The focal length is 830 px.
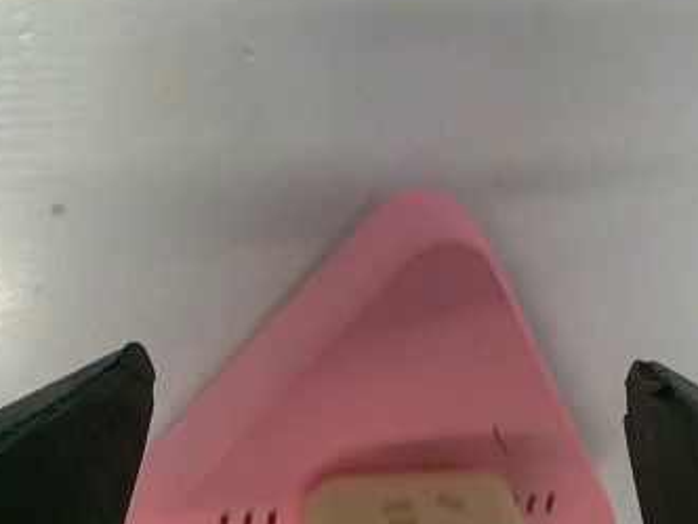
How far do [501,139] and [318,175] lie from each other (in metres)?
0.056

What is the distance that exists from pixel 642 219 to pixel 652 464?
14.8cm

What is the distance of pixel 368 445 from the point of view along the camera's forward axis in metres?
0.217

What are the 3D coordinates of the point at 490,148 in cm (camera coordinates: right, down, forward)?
(4.2, -3.4, 24.2)

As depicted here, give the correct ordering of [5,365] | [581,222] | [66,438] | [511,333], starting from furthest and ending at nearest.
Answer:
[581,222], [5,365], [511,333], [66,438]

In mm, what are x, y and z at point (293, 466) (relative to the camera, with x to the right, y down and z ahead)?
(-14, 53, 216)

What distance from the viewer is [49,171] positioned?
0.718 ft

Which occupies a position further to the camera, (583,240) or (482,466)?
(583,240)

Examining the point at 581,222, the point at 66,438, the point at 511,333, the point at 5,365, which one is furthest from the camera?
the point at 581,222

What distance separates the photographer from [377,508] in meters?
0.207

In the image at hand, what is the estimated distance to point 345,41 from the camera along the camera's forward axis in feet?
0.738

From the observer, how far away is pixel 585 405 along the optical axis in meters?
0.275

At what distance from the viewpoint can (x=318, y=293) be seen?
226 millimetres

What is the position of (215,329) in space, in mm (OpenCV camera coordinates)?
(-38, 19, 240)

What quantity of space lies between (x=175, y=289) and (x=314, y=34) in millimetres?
80

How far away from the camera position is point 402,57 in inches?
9.04

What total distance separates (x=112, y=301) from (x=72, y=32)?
0.071 meters

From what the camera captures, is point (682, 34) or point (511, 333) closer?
point (511, 333)

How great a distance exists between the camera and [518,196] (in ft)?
0.815

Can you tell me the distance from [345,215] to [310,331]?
0.145ft

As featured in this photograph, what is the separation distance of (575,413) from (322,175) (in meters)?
0.120

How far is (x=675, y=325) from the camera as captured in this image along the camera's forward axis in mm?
274
